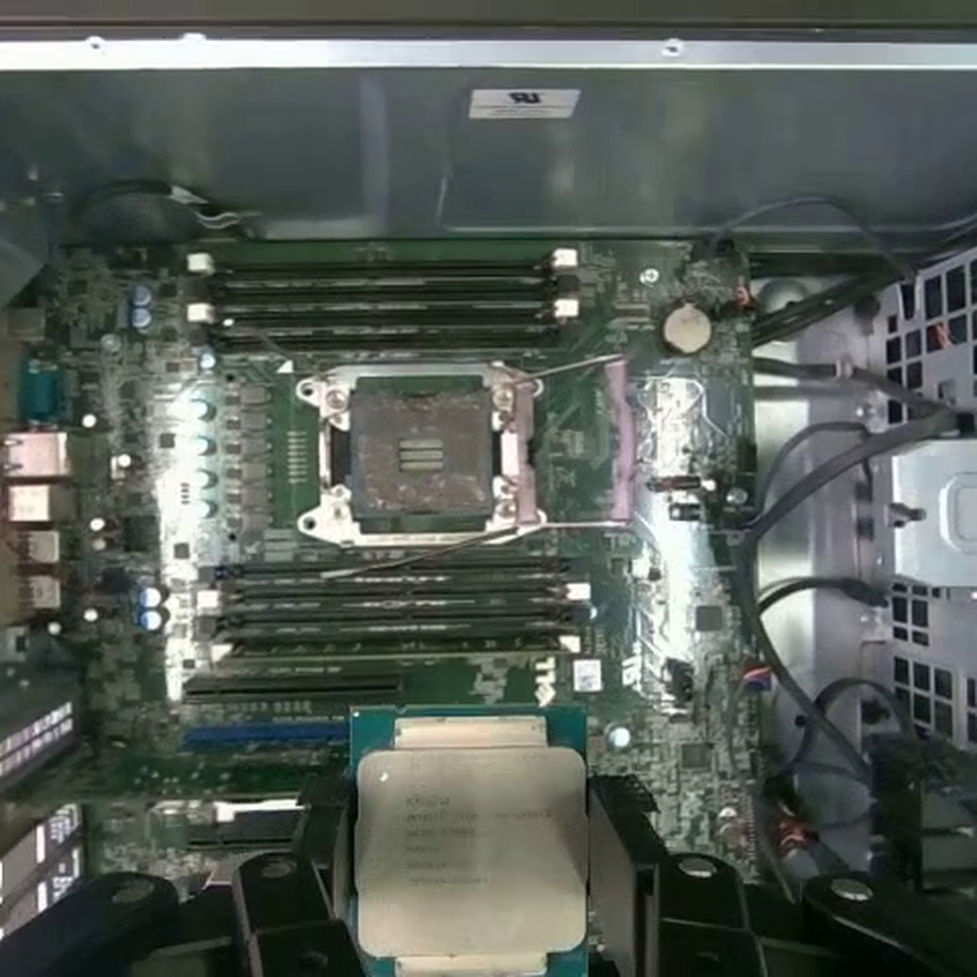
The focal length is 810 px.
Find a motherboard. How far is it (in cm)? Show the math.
Position in the image: (406, 473)
Edges: (62, 560), (730, 552)
Apparent size = √((730 − 62)² + (560 − 552)²) = 668 px
Real size ≈ 28.1 cm
Distance = focal length × real size / apparent size = 810 × 28.1 / 668 = 34.1 cm
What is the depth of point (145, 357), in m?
0.34
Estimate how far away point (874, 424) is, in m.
0.36
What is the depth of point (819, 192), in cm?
30.1
